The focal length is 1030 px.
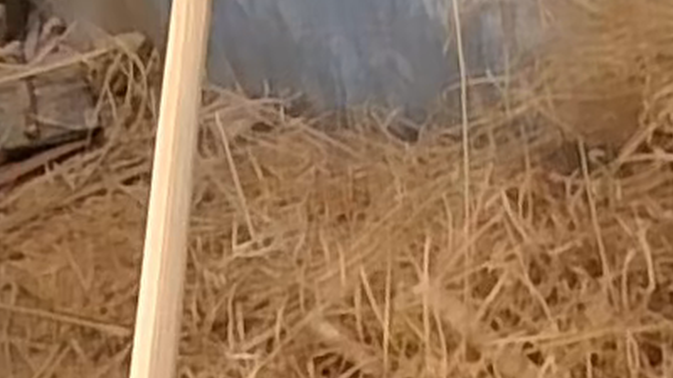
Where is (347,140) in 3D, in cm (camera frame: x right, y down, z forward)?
(1.4, -6.2, 129.7)

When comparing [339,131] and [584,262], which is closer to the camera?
[584,262]

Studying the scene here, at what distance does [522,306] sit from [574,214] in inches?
3.77

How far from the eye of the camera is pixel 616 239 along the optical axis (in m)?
0.896

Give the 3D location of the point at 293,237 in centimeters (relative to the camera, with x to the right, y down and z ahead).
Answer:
(-4.8, 5.4, 114.5)

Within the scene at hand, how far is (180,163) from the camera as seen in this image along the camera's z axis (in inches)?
13.96

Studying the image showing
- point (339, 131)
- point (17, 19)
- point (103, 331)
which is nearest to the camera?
point (103, 331)

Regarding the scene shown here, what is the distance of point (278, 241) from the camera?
115.7 cm

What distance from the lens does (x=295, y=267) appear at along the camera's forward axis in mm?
1107

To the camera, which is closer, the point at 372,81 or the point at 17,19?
the point at 372,81

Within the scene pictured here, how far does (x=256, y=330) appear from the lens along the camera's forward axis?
1034 mm

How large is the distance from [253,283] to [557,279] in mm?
344

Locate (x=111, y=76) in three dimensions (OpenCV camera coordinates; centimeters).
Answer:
(-35.1, -17.6, 158.3)

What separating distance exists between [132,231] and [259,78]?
0.971 feet

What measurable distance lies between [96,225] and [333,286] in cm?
46.7

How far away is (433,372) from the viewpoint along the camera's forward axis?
86.4 cm

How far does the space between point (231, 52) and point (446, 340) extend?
2.342 feet

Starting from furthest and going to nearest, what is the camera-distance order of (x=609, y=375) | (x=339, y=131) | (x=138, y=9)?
1. (x=138, y=9)
2. (x=339, y=131)
3. (x=609, y=375)

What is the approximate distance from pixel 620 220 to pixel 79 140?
0.887m

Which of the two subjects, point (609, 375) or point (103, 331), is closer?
point (609, 375)

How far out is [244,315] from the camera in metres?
1.061

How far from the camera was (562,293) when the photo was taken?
91.0 cm

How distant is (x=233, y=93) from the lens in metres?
1.459
